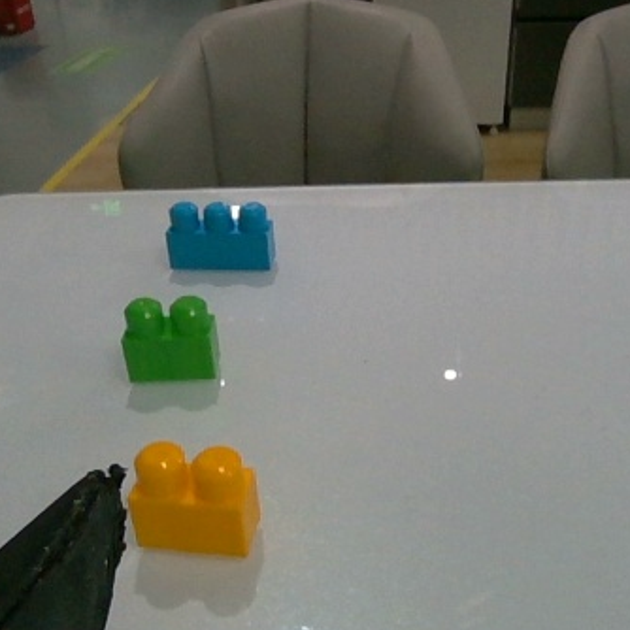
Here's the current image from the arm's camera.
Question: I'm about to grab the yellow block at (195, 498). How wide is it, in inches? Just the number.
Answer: 3

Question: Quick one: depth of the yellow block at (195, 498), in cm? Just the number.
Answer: 39

